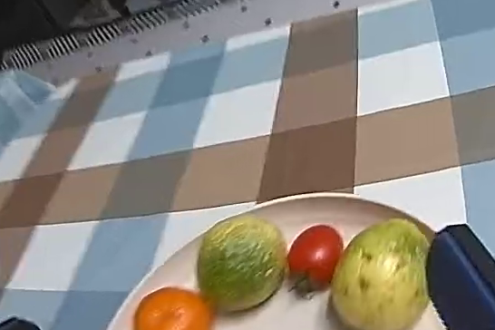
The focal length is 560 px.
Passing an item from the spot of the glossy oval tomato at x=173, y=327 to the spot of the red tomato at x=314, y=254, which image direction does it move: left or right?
right
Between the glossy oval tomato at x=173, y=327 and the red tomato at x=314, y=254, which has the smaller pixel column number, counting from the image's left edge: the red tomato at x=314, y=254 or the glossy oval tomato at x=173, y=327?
the glossy oval tomato
